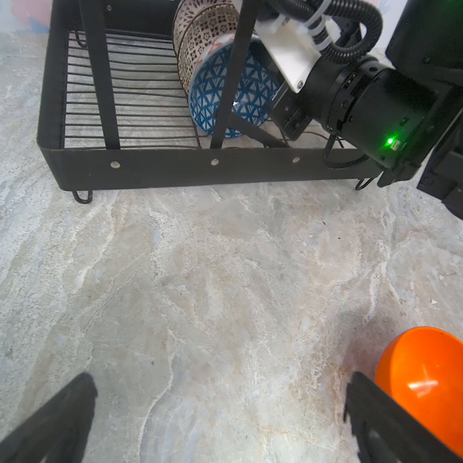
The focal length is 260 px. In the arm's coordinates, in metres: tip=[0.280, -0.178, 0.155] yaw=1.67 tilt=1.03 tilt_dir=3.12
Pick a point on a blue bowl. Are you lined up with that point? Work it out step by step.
Blue bowl: at (205, 95)
Spot straight below the gripper: (184, 398)
Error right in the image: about -0.001 m
Error up in the image: about 0.274 m
Image right, in the arm's axes = (cos(yaw), sin(yaw)) = (cos(1.67), sin(1.67)) = (-0.099, 0.995)
Image up, in the arm's axes = (-sin(yaw), cos(yaw)) = (-0.995, -0.099)
Move = error right * image right + error up * image up = -0.001 * (-0.099, 0.995) + 0.274 * (-0.995, -0.099) = (-0.273, -0.028) m
Goal = tip + move = (0.280, -0.178) + (-0.273, -0.028) = (0.007, -0.206) m
Length of the move = sqrt((-0.273)^2 + (-0.028)^2) = 0.274 m
Lined up (within 0.02 m)? 0.274 >= 0.02, so no
